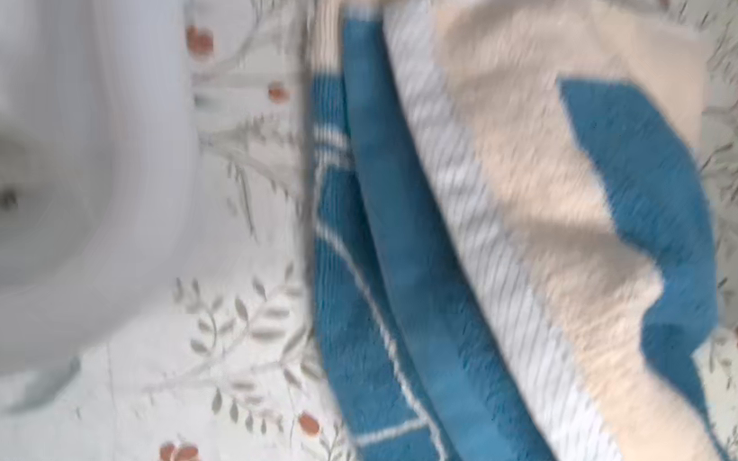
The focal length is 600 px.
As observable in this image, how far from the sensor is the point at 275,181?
0.232 metres

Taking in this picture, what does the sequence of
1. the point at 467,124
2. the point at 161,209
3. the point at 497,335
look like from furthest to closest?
1. the point at 467,124
2. the point at 497,335
3. the point at 161,209

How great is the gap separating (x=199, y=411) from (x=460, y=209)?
112 millimetres

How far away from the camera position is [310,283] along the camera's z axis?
0.230 m

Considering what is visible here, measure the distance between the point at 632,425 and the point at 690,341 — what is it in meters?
0.045

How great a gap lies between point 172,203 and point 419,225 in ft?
0.362

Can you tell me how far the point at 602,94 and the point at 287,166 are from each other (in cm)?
11.8

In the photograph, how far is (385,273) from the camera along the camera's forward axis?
213mm

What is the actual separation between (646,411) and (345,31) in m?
0.168

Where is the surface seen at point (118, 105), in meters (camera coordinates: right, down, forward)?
(-0.046, -0.021, 0.121)

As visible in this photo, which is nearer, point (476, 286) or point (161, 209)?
point (161, 209)

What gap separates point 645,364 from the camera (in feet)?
0.598

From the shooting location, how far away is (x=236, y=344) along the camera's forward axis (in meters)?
0.218

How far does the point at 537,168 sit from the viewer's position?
20.2cm

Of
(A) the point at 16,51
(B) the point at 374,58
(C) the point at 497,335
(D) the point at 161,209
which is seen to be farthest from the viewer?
(B) the point at 374,58

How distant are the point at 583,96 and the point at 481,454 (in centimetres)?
12.4

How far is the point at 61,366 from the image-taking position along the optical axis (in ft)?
0.655

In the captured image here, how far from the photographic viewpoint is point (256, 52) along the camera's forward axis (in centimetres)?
23.8

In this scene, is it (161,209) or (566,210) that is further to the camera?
(566,210)

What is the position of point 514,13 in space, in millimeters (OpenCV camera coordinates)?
(56, -75, 243)

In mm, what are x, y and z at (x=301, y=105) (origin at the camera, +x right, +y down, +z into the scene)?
(-25, -42, 240)

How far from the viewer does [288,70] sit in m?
0.241
